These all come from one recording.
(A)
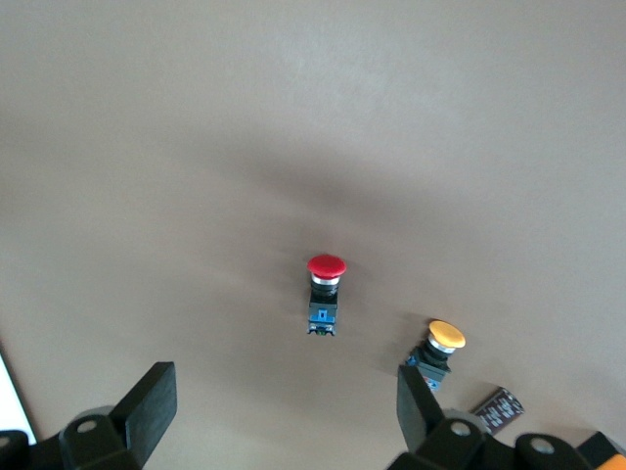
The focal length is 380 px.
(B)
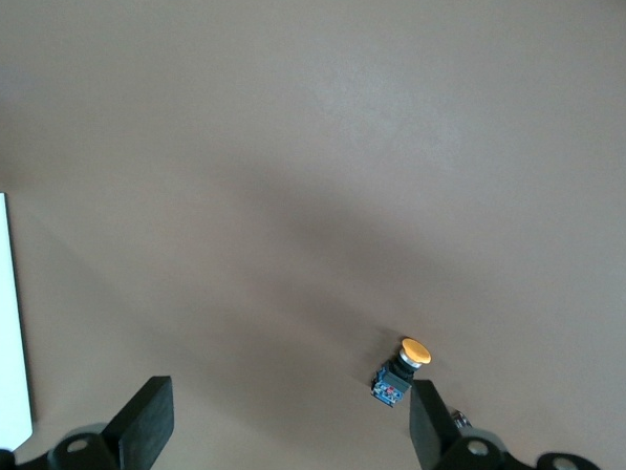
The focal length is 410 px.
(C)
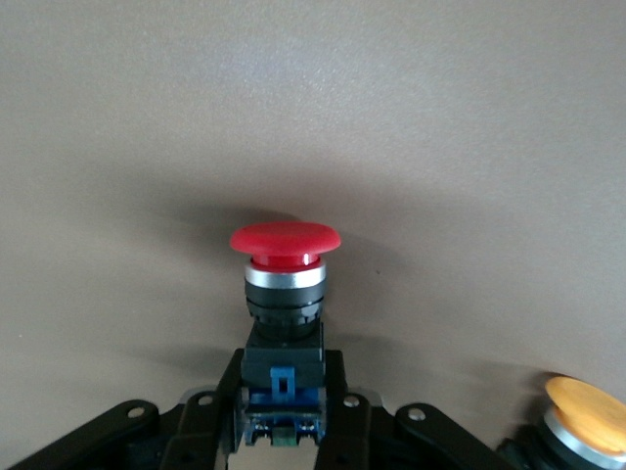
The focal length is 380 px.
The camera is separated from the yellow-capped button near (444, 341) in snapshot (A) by 15.3 inches.
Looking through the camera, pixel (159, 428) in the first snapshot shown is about 5.2 inches away.
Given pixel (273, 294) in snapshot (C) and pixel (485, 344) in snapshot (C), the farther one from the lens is pixel (485, 344) in snapshot (C).
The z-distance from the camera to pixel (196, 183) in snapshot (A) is 15.3 inches.
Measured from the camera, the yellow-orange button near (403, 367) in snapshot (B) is 18.9 inches away.
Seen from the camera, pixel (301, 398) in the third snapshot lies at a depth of 5.2 inches.
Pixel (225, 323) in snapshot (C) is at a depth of 6.5 inches.
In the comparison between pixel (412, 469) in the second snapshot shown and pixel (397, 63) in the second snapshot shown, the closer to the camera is pixel (397, 63) in the second snapshot shown.
